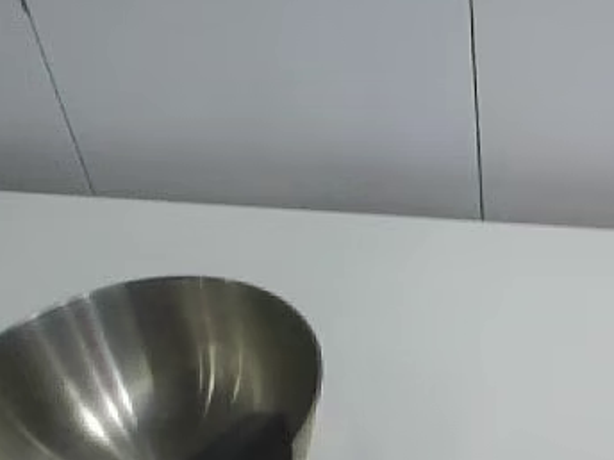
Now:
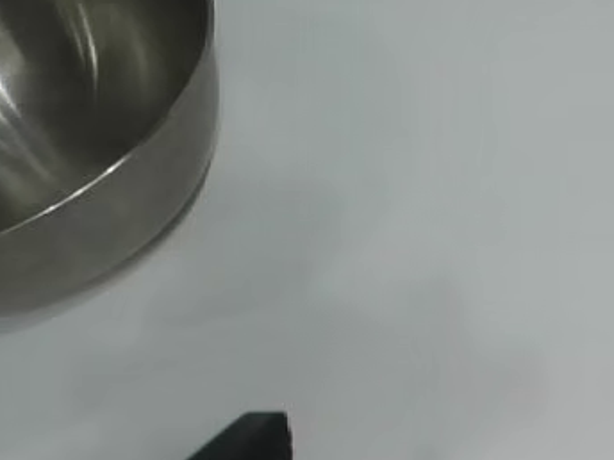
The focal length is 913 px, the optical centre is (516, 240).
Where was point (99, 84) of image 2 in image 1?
[210, 405]
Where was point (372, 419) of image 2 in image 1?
out of view
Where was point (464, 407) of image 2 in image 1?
out of view
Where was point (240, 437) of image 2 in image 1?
on the gripper
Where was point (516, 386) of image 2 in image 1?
out of view
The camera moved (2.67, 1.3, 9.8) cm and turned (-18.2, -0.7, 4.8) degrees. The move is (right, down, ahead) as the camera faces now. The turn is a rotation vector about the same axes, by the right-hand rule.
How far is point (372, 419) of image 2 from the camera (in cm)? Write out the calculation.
Same point in image 1: out of view, so can't triangulate
Depth ≈ 33.0 cm
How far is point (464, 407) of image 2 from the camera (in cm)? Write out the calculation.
Same point in image 1: out of view, so can't triangulate
Depth ≈ 33.2 cm
